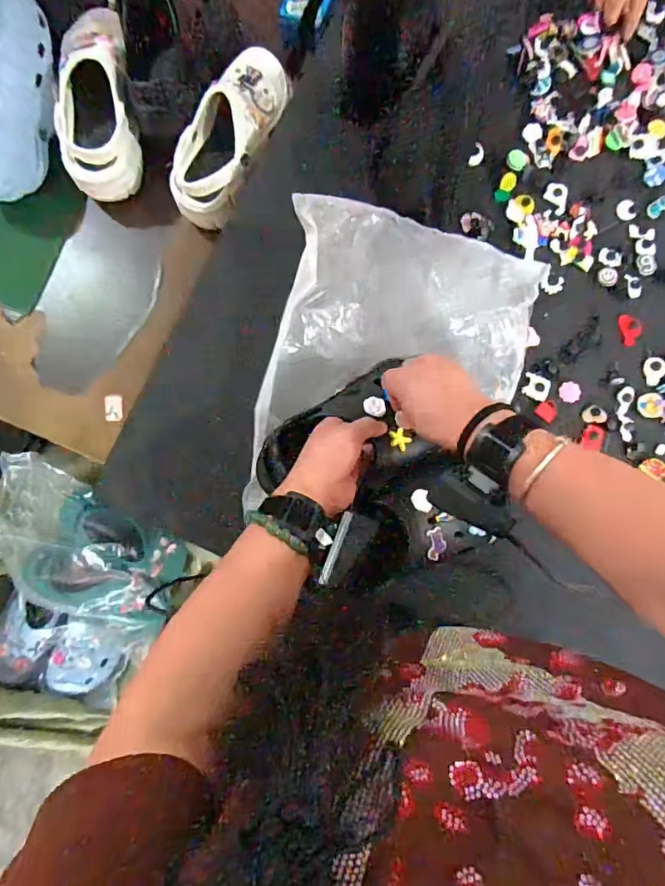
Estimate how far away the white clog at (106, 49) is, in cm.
67.8
